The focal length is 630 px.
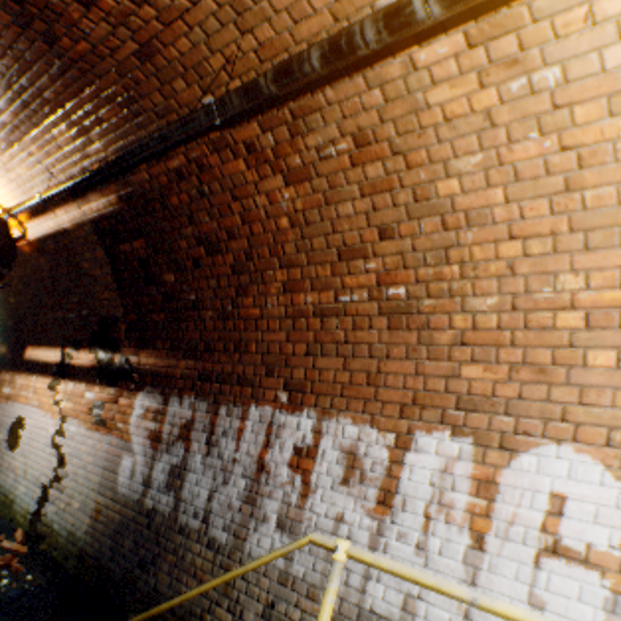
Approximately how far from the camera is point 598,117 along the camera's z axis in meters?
3.04

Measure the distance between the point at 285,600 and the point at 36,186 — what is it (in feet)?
17.1

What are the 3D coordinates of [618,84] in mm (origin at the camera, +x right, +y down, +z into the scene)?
(1247, -892, 2935)

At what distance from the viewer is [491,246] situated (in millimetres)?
3578

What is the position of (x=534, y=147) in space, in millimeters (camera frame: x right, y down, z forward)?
(1039, -729, 3273)

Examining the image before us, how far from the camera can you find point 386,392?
4113 millimetres

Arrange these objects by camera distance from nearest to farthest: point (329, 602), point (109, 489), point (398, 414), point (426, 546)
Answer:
point (329, 602)
point (426, 546)
point (398, 414)
point (109, 489)

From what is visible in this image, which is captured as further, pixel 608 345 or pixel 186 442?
pixel 186 442

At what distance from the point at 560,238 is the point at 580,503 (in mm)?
1287

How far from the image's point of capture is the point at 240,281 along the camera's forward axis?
208 inches

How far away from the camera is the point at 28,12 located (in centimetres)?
411

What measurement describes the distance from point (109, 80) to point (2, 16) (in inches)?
31.8

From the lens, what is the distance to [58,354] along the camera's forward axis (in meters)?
8.51

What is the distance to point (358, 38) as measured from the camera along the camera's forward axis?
299cm

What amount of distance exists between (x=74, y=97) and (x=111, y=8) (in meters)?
1.27

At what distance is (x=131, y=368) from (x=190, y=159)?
8.65 feet

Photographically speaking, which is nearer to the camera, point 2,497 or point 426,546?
point 426,546

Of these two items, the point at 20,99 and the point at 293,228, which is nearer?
the point at 293,228

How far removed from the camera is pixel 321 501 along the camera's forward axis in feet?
13.9

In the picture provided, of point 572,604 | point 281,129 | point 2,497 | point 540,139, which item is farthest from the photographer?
point 2,497

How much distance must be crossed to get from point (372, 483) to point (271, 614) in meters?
1.25

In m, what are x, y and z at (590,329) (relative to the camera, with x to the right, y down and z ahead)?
(1.33, 0.12, 3.22)

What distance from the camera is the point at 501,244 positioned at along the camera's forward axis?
11.6ft
